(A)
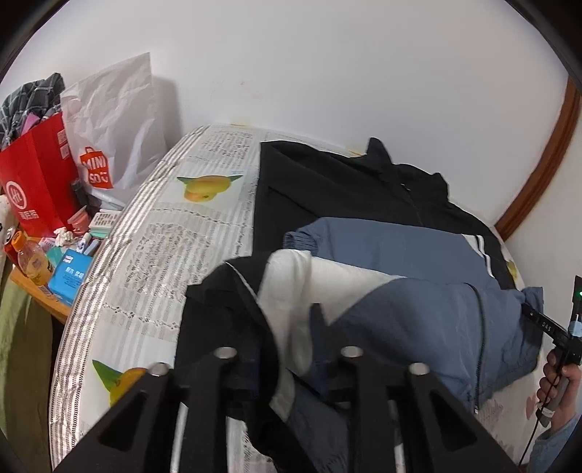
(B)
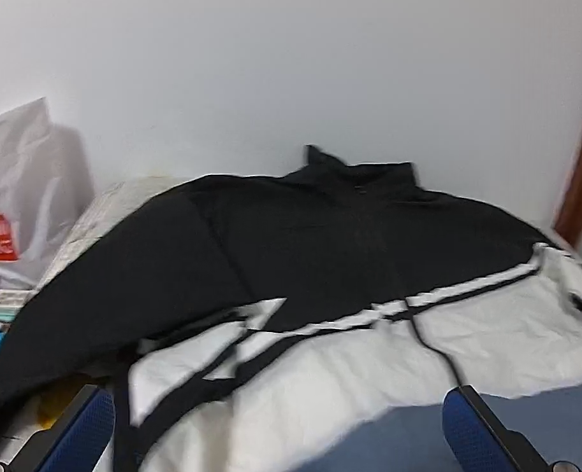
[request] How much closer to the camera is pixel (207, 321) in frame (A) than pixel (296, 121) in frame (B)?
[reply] 19.2 in
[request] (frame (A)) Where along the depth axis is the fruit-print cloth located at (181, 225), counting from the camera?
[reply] 8.1 in
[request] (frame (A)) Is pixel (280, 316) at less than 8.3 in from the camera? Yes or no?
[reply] yes
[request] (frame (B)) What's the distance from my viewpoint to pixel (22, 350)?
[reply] 11.0 in
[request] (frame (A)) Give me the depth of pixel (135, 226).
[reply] 7.6 in
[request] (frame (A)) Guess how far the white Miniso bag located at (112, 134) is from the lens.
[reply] 10.0 in
